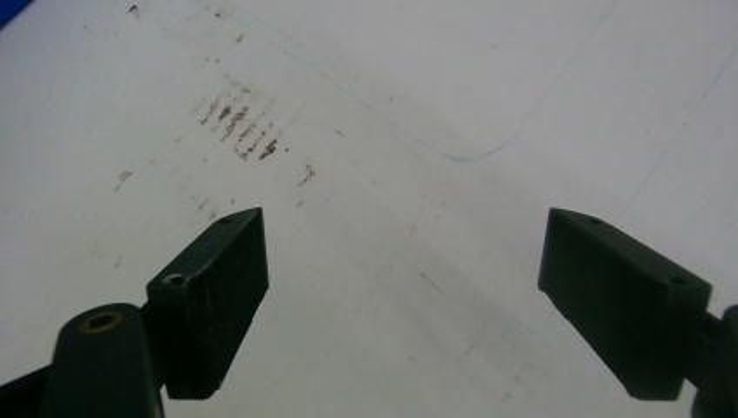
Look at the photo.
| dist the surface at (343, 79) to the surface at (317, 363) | 18 centimetres |
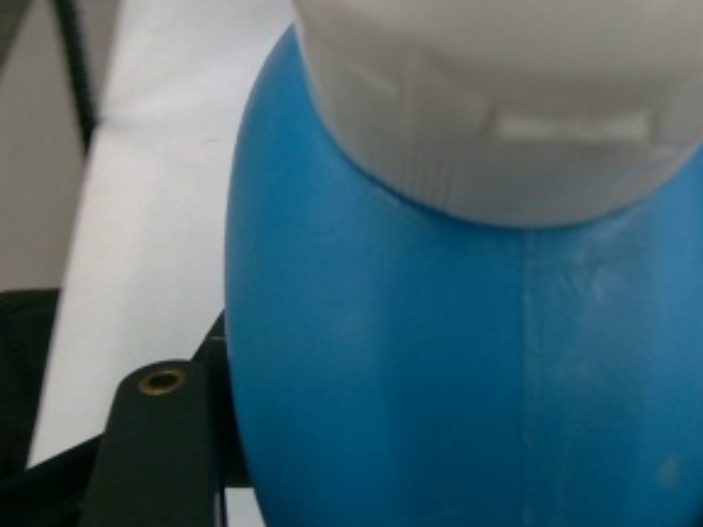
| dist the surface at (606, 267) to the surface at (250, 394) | 5 centimetres |
